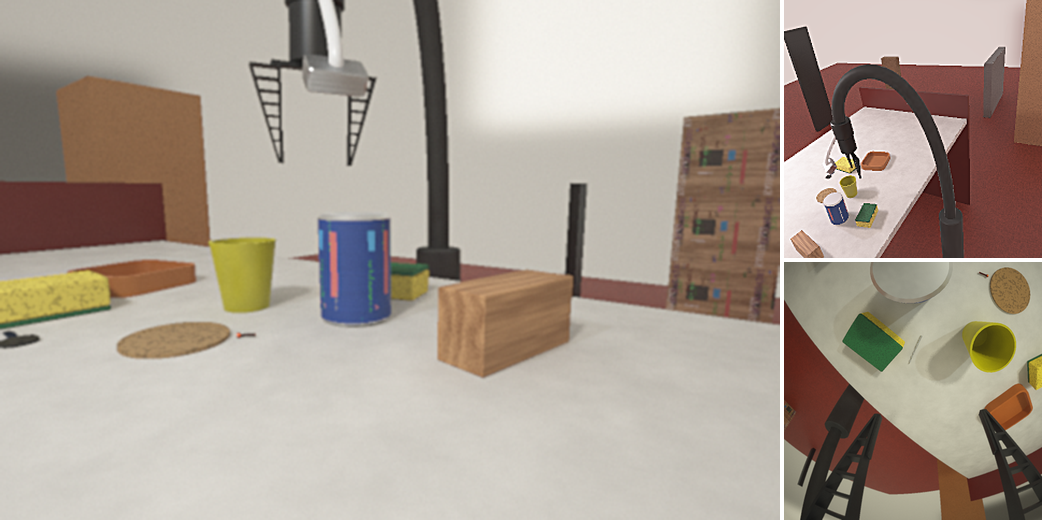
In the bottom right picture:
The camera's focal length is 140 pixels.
whats the distance to the tray at column 1011, row 408 from the gripper fingers
About 338 mm
how far is the sponge at column 873, row 341 off the gripper centerline, left or right?
Left by 84 mm
Based on this wrist cam shot, is the coaster at column 1010, row 290 left of where the TCP is now? True or false?
False
Compared with the jaws, is the drill bit at column 916, row 348 on the left or the right?
Left
Can you tell how far the coaster at column 1010, row 290 is from the camera?
About 163 mm
